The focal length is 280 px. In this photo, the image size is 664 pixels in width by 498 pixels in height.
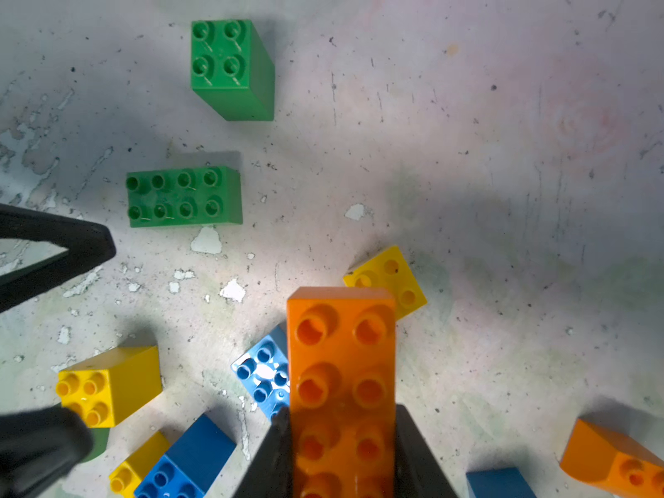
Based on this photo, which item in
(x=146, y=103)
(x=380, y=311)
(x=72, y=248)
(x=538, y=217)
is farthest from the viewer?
(x=146, y=103)

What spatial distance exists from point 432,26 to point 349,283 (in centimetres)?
15.3

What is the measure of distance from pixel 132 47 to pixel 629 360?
36.3 cm

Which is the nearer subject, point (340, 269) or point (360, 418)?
point (360, 418)

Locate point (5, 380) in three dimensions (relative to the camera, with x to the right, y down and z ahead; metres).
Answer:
(-0.239, 0.089, 0.206)

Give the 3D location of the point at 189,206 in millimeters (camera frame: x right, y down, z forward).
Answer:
(-84, -23, 167)

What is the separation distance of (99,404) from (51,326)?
88 mm

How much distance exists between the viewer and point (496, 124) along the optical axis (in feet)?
0.554

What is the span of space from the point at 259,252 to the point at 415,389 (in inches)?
5.10

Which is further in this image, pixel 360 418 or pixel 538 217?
pixel 538 217

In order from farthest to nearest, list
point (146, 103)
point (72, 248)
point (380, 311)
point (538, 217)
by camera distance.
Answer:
point (146, 103) → point (538, 217) → point (72, 248) → point (380, 311)

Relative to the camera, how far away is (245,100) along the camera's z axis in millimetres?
157

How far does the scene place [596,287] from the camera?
0.538 feet

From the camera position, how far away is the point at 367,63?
176mm

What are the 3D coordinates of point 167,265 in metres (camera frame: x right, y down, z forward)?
(-0.111, 0.011, 0.192)

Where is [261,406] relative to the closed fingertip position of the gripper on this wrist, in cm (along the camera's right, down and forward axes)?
(-4.4, 3.4, 7.1)

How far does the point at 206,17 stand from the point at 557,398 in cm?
31.4

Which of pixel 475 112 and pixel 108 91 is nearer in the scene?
pixel 475 112

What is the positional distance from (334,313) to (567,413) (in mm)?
187

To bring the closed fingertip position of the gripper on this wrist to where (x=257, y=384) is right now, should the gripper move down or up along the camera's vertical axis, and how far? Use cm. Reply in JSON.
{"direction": "down", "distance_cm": 2.2}

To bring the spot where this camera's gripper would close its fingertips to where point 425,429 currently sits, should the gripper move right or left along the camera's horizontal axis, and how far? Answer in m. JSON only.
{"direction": "right", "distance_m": 0.058}

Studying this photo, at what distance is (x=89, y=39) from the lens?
195 mm

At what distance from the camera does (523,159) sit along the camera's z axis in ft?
0.550

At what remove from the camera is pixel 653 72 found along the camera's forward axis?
0.160 meters

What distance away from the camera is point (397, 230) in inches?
6.92

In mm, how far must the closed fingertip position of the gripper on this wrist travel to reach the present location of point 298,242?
108

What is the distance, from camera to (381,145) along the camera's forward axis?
17.6cm
